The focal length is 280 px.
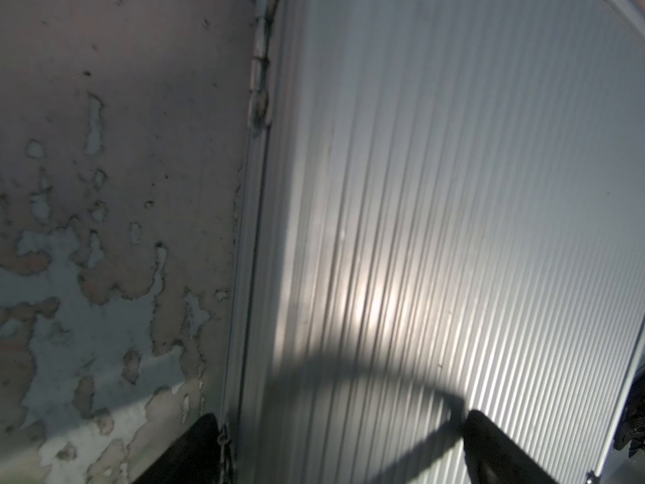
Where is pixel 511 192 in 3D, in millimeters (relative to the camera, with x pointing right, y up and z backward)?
(58, 14, -81)

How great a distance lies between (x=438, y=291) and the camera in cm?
7.9

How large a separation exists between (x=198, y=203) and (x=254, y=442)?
2.92 inches

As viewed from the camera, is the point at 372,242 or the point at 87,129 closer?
the point at 372,242

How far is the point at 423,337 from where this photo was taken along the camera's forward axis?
0.081 metres

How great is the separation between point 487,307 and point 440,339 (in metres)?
0.019

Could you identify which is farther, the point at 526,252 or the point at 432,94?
the point at 526,252

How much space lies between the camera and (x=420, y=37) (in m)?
0.063

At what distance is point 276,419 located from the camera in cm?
7.1

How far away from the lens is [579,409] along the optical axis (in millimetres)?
119

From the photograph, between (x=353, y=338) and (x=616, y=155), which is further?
(x=616, y=155)

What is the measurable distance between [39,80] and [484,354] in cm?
15.5

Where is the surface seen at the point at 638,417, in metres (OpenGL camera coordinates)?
(0.399, -0.207, -0.317)

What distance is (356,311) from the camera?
0.072 meters

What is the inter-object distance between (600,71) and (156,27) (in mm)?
142

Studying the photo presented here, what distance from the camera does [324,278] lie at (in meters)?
0.068

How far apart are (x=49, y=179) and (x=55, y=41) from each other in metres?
0.036

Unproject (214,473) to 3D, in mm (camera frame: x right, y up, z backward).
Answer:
(-33, -67, -88)

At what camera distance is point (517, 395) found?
0.100m

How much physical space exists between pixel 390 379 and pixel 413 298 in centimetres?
2.4

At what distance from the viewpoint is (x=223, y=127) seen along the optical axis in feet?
0.338
